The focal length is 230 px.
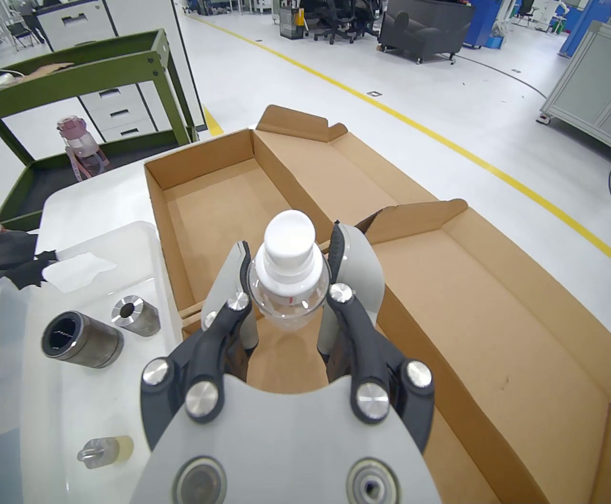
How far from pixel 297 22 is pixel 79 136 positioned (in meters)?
4.11

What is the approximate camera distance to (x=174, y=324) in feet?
0.70

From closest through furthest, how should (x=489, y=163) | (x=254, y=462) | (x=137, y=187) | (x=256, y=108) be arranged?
(x=254, y=462) < (x=137, y=187) < (x=489, y=163) < (x=256, y=108)

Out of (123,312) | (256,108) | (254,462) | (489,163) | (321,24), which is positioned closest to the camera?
(254,462)

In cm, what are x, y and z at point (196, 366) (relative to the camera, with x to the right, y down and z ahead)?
(-2.9, 3.6, 6.5)

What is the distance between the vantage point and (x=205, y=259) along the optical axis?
35.4 cm

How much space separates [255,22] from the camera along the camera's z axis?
4305mm

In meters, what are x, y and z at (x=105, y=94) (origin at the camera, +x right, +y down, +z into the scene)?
(-1.249, -0.965, 1.392)

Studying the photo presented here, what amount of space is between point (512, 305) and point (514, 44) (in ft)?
20.66

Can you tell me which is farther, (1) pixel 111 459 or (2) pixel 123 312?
(2) pixel 123 312

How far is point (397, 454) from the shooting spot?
4.8cm

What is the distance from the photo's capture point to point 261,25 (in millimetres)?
4106

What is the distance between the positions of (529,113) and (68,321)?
10.898ft

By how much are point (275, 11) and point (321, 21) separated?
1620mm

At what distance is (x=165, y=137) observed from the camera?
0.89 meters

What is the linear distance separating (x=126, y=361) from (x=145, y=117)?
1.91m

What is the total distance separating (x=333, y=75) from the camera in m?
2.43

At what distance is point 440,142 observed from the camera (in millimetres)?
1614

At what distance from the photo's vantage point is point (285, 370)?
263mm

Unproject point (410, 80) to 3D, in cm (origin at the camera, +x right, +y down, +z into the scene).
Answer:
(121.6, -175.6, 235.5)

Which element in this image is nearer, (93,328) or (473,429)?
(473,429)

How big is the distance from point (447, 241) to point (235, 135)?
42.8 cm

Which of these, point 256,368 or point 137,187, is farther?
point 137,187
